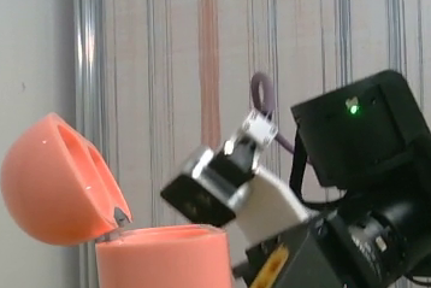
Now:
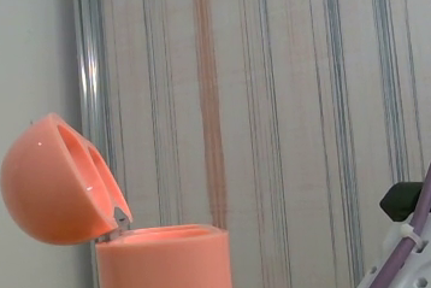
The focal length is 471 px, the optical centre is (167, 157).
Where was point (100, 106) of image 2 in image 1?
[95, 73]
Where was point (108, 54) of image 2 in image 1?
[106, 19]
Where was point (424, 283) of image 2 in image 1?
moved
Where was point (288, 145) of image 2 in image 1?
[288, 121]
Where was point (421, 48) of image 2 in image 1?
out of view
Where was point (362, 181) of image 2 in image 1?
hidden
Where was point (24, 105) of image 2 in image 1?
[16, 65]
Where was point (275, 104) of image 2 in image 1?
[277, 78]
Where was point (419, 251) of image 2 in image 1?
moved
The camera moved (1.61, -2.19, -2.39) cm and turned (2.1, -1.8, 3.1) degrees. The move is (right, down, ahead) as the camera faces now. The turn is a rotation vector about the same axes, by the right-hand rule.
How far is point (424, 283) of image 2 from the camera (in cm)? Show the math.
Same point in image 1: it moved, so can't triangulate
Estimated depth ~ 23.5 cm
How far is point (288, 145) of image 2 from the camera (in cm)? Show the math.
Same point in image 1: (288, 121)
Lens distortion: small
With the camera's turn undone = (288, 121) rotated by (-2.1, 1.8, -3.1) degrees = (302, 131)
Parallax in x = 302 - 288 = 14 px
Pixels from centre = 302 - 167 = 135 px
Depth = (focal length * move right - pixels from centre * move ahead) / parallax = (471 * 1.61 - 135 * (-2.39)) / 14 = (758.31 - (-322.65)) / 14 = 1080.96 / 14 = 77.2 cm
